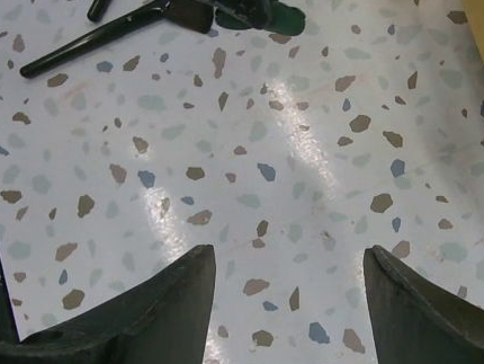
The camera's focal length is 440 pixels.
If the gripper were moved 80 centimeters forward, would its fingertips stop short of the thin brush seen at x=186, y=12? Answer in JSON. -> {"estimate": false}
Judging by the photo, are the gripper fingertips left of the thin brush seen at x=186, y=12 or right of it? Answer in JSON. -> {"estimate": "right"}
